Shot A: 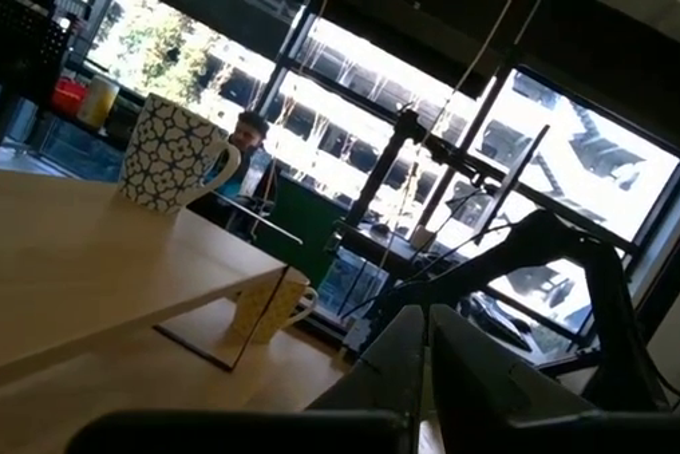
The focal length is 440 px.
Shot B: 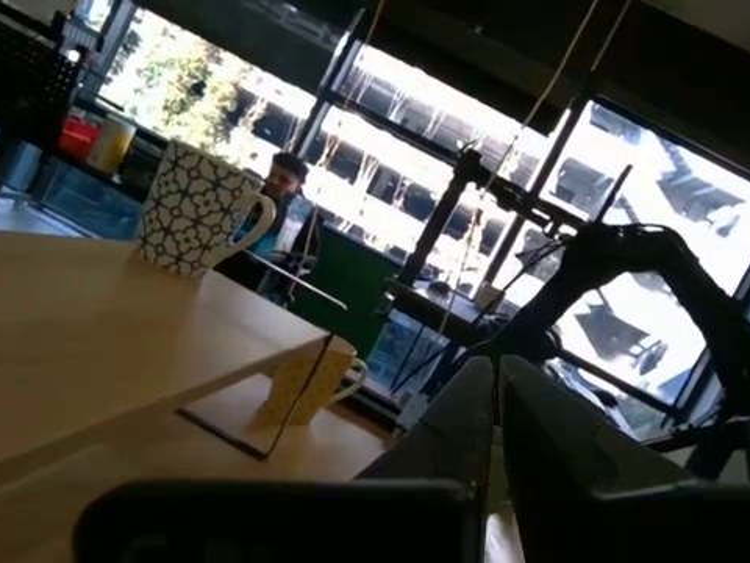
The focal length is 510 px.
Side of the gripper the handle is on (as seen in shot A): left
